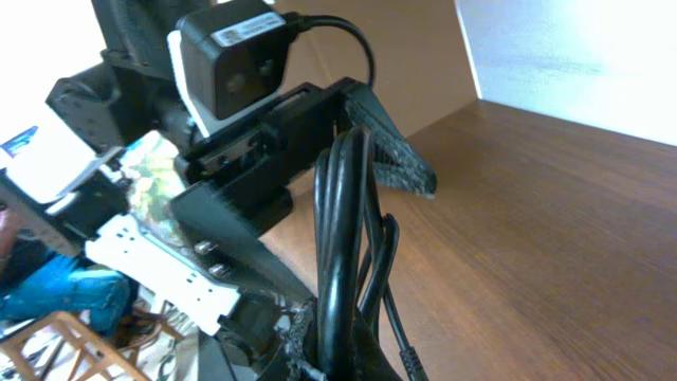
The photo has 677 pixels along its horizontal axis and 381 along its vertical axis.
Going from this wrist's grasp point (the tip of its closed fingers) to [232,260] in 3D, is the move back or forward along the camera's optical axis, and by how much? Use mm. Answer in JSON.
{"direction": "forward", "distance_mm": 88}

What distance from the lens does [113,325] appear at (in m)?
1.511

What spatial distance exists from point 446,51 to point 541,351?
833 mm

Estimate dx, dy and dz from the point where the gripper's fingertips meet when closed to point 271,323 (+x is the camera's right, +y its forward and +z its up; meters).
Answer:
(-0.088, 0.376, -0.149)

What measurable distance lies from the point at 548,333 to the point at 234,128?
0.464 metres

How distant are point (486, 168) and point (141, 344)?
1.777m

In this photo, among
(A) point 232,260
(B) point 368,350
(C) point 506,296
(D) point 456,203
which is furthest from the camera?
(D) point 456,203

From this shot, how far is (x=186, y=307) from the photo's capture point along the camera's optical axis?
0.434 meters

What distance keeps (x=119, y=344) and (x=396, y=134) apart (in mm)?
1902

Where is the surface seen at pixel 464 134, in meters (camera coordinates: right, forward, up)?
(0.352, 0.933, 0.149)

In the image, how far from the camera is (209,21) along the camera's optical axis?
13.9cm

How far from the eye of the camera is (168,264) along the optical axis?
17.45 inches

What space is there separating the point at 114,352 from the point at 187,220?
1.800m

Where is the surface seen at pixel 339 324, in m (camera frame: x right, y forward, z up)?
(0.001, 0.065, -0.026)

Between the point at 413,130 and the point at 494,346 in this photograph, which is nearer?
the point at 494,346

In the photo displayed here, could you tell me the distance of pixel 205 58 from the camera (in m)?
0.139

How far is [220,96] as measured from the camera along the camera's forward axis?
156 millimetres

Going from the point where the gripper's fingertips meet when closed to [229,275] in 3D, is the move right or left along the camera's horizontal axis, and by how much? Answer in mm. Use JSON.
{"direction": "left", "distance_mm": 57}

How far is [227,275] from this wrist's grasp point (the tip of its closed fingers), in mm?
108

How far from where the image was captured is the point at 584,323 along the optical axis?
42.9cm

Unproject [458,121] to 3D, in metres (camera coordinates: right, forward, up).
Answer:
(0.363, 1.010, 0.202)

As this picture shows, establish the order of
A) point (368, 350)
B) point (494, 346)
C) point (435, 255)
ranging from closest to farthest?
1. point (368, 350)
2. point (494, 346)
3. point (435, 255)

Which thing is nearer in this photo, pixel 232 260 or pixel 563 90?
pixel 232 260

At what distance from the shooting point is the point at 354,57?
36.79 inches

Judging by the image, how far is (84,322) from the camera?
1.465 meters

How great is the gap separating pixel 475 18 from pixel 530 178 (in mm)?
491

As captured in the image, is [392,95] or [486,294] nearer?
[486,294]
